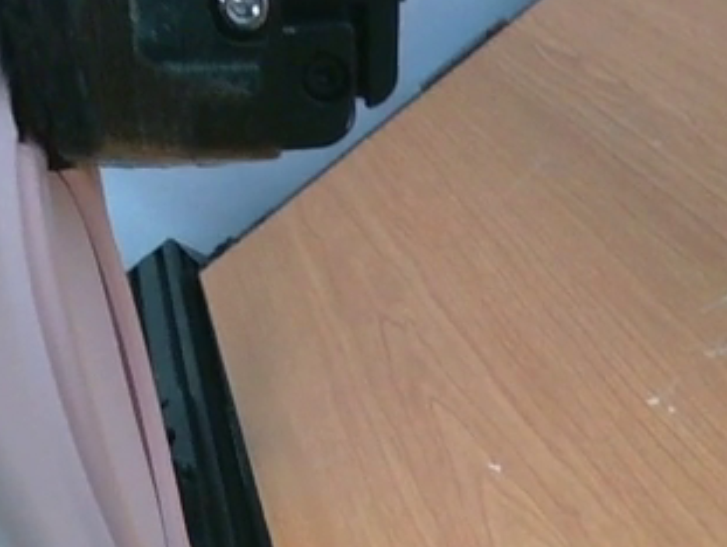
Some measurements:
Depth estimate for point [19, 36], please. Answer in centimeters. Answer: 6.9 cm
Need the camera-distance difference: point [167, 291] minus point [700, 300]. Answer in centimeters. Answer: 30.7 cm
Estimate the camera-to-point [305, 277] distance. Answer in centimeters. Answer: 66.2 cm
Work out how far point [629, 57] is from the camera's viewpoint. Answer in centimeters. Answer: 60.6 cm
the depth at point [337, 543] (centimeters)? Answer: 48.2 cm
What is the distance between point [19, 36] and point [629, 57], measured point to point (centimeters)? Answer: 58.3 cm
